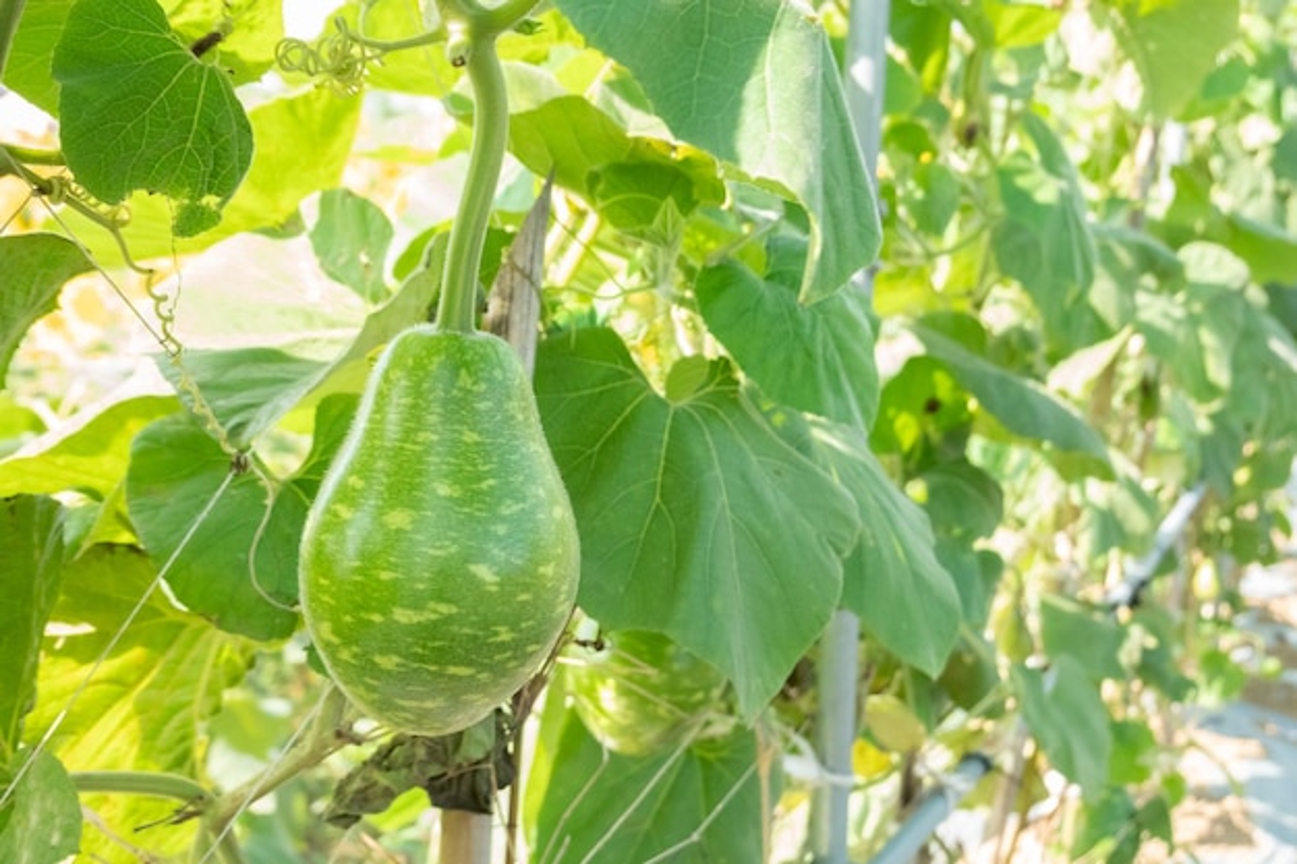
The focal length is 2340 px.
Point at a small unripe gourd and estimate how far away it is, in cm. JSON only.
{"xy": [438, 537], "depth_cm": 78.6}
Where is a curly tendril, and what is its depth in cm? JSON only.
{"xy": [183, 373], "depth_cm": 95.6}
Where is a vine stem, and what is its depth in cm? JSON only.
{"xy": [141, 784], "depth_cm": 99.7}
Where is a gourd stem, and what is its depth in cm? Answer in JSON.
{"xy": [475, 185], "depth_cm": 79.9}
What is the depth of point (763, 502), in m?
1.112
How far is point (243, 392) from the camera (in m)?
1.029
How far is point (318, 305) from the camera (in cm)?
117.4
